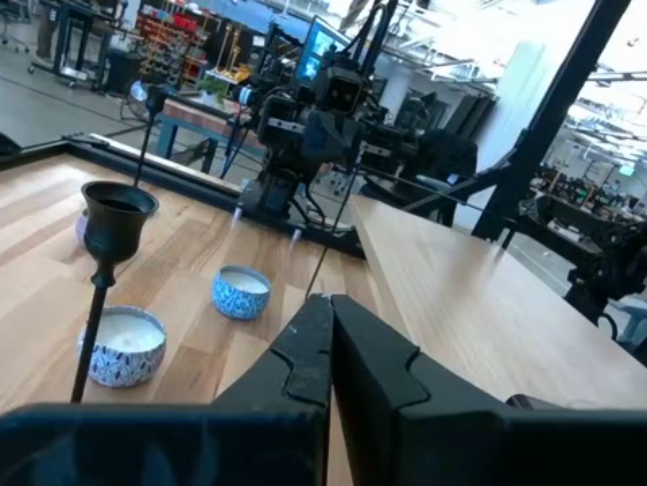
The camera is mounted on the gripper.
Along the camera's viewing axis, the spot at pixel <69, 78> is 463.6 centimeters out.
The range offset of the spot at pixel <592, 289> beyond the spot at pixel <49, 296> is 48.9 centimeters.
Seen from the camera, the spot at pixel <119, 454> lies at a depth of 3.4 centimeters.
